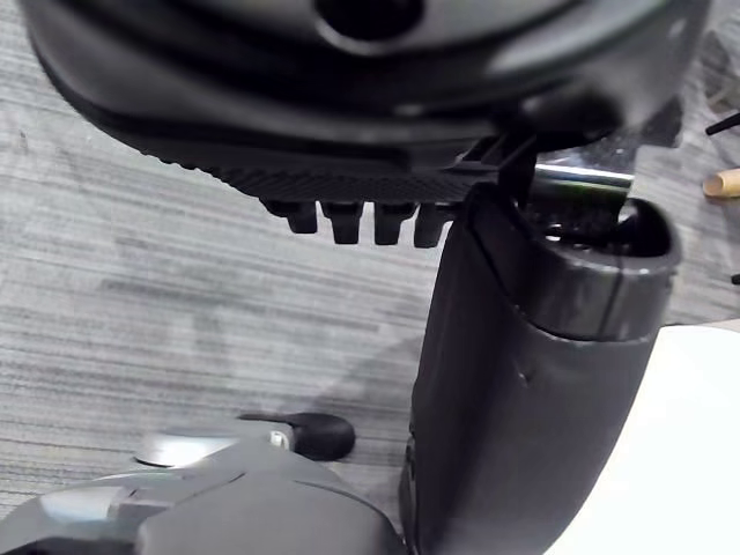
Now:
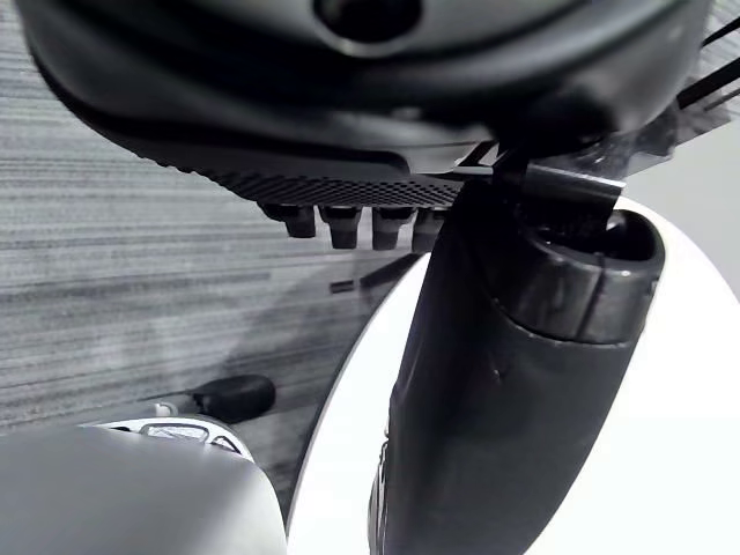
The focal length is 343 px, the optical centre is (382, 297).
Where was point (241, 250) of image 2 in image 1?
[360, 300]
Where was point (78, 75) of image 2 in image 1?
on the gripper
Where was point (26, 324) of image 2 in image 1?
[179, 318]
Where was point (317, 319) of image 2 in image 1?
[408, 382]
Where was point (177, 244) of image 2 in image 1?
[312, 282]
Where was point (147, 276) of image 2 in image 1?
[281, 304]
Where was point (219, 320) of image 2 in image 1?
[325, 358]
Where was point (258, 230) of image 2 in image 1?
[379, 286]
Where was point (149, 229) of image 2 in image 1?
[295, 265]
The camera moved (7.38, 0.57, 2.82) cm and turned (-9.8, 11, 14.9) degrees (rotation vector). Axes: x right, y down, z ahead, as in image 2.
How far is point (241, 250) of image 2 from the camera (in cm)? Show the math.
Same point in image 1: (360, 300)
Lens distortion: small
Corrected for the turn = (360, 300) rotated by (9.8, -11, -14.9) degrees = (286, 255)
Disparity in x = 286 - 241 = 45 px
Pixels from centre = 286 - 382 = -96 px
Depth = (focal length · move right - pixels from centre · move ahead) / disparity = (343 · 7.38 - (-96) · 2.82) / 45 = (2531.34 - (-270.72)) / 45 = 2802.06 / 45 = 62.3 cm
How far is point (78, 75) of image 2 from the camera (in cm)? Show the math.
Same point in image 1: it moves with the camera, so can't triangulate
Depth ≈ 4.3 cm
